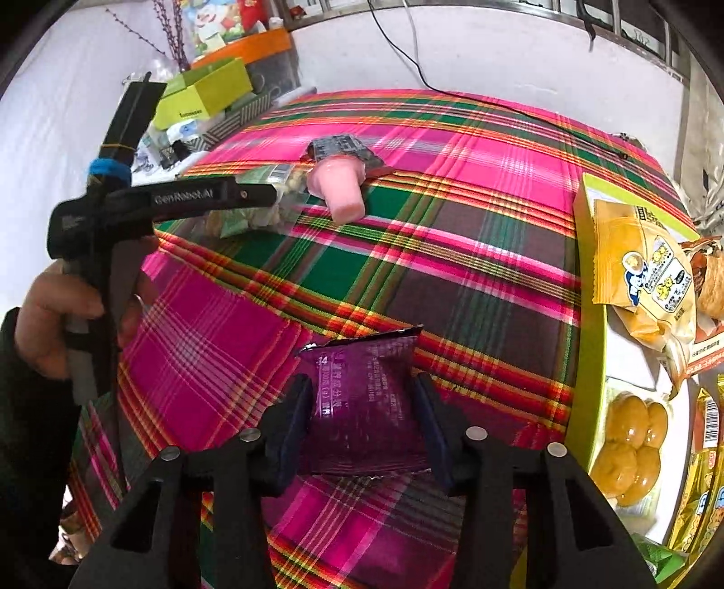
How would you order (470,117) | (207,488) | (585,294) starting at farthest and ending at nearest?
(470,117)
(585,294)
(207,488)

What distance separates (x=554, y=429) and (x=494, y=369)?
4.6 cm

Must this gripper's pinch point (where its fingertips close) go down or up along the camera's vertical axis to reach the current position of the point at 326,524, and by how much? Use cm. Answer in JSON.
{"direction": "down", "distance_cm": 6.4}

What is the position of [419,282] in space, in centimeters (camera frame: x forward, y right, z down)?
(16.2, 3.5, -1.5)

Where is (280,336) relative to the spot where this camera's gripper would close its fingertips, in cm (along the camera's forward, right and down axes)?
(3.0, -4.9, -2.0)

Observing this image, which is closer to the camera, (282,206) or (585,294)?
(585,294)

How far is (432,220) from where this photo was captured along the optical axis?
0.188 meters

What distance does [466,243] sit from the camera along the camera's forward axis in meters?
0.171

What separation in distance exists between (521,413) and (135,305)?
0.791 ft

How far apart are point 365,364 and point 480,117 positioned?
1.216ft

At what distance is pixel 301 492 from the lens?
110 millimetres

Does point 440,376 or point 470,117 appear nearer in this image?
point 440,376

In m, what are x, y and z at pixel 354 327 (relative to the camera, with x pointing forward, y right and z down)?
(0.152, -0.003, 0.011)

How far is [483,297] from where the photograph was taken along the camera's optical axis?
5.81 inches

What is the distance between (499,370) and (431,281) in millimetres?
65

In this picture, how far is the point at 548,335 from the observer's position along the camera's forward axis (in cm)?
12.7

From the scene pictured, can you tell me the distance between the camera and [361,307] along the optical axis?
6.29 inches

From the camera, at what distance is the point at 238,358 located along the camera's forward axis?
0.157 m

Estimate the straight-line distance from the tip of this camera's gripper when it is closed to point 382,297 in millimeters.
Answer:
54

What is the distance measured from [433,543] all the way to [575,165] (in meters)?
0.353

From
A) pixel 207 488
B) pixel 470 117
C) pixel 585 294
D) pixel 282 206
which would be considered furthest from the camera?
pixel 470 117

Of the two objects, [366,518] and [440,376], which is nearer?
[366,518]

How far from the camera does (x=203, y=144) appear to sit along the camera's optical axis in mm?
434

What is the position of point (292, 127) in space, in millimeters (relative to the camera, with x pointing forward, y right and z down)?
(366, -110, -288)

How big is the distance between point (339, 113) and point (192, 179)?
1.110 feet

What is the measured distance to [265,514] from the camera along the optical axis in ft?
0.346

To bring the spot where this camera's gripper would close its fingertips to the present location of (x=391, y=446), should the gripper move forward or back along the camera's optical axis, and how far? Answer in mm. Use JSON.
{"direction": "back", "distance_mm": 35}
